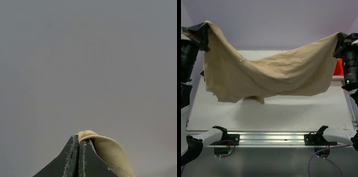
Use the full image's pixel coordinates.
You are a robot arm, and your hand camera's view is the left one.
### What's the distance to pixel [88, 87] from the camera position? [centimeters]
About 70.3 cm.

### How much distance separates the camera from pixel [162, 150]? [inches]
About 35.9 in.

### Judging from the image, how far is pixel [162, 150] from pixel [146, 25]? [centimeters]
About 53.7 cm.

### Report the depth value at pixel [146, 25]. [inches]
About 27.0 in.

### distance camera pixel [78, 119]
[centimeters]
About 73.3 cm.

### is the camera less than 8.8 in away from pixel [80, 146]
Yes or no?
Yes.

